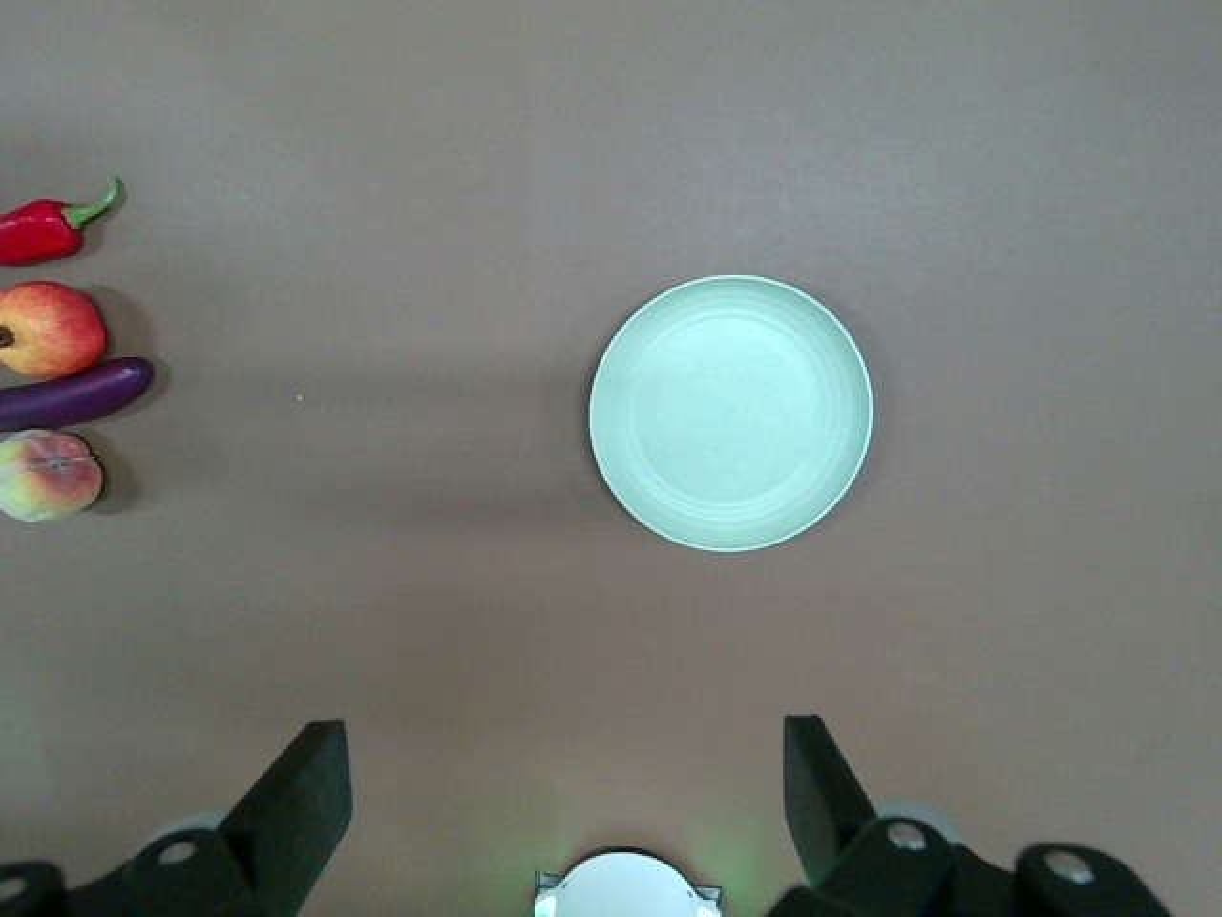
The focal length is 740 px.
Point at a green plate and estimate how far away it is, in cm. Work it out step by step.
Location: (732, 402)
Edges: (590, 413), (871, 413)
Apparent span = 871 − 590 = 281 px
Physical span ≈ 22.4 cm
Distance from the camera = focal length × physical span ÷ apparent span = 740 × 22.4 ÷ 281 = 59.0 cm
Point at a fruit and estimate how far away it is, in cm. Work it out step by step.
Location: (52, 335)
Edges: (53, 281), (53, 377)
Apparent span = 377 − 281 = 96 px
Physical span ≈ 7.5 cm
Distance from the camera = focal length × physical span ÷ apparent span = 740 × 7.5 ÷ 96 = 57.8 cm
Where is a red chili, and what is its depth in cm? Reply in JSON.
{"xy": [41, 230], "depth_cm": 58.3}
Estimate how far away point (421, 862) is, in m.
0.75
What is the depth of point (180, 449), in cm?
65.7
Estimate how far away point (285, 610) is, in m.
0.69
